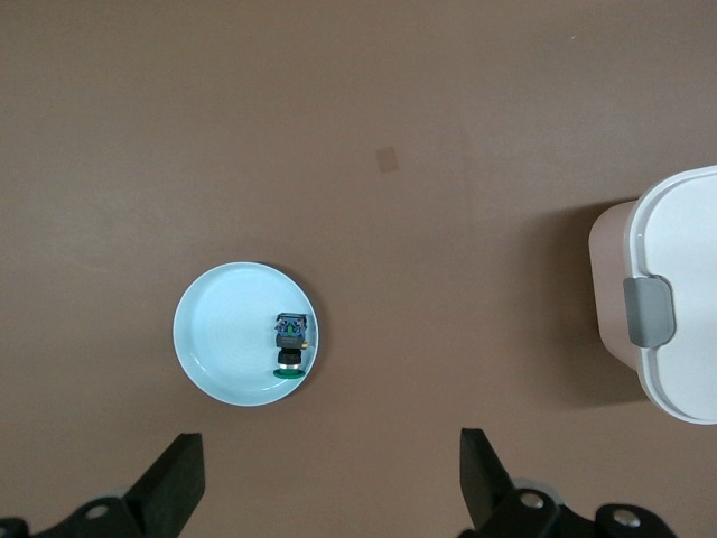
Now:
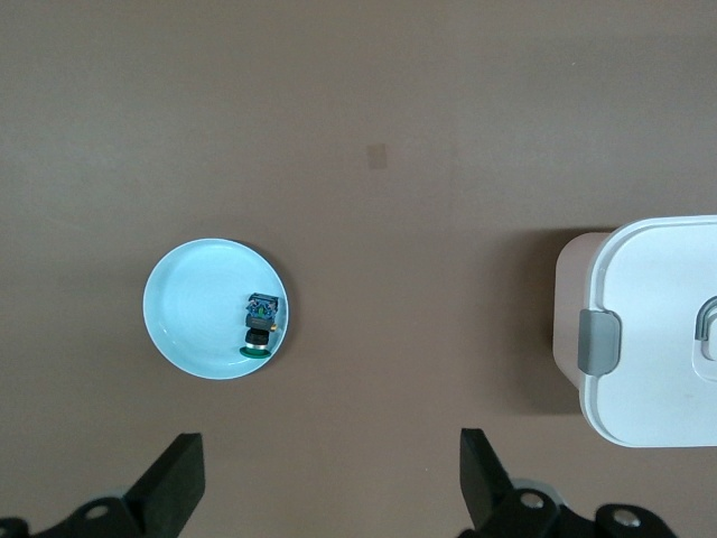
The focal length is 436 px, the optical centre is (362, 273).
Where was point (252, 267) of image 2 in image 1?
[276, 286]
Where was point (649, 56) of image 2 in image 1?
[652, 17]
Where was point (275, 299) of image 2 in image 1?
[302, 316]
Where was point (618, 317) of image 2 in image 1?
[667, 281]
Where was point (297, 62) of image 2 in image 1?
[296, 79]
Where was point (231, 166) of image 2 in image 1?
[244, 189]
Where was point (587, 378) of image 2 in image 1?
[643, 352]
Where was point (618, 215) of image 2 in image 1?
[647, 182]
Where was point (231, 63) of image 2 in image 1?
[233, 90]
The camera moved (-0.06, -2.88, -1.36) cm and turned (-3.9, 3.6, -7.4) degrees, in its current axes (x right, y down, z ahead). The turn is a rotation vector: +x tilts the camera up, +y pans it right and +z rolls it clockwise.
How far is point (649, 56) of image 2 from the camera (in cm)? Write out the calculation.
Match in image 1: (652, 17)
Lens distortion: small
With the camera's turn undone = (652, 17) rotated by (3.9, -3.6, 7.4) degrees = (656, 26)
Disparity in y = 26 - 56 = -30 px
Pixels from centre = 26 - 273 = -247 px
Depth = (focal length * move down - pixels from centre * move ahead) / disparity = (436 * (-2.88) - (-247) * (-1.36)) / (-30) = (-1255.68 - 335.92) / (-30) = -1591.6 / (-30) = 53.1 cm
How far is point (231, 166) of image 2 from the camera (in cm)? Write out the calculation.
Match in image 1: (244, 189)
Lens distortion: small
With the camera's turn undone = (244, 189) rotated by (3.9, -3.6, 7.4) degrees = (226, 139)
Disparity in y = 139 - 166 = -27 px
Pixels from centre = 139 - 273 = -134 px
Depth = (focal length * move down - pixels from centre * move ahead) / disparity = (436 * (-2.88) - (-134) * (-1.36)) / (-27) = (-1255.68 - 182.24) / (-27) = -1437.92 / (-27) = 53.3 cm
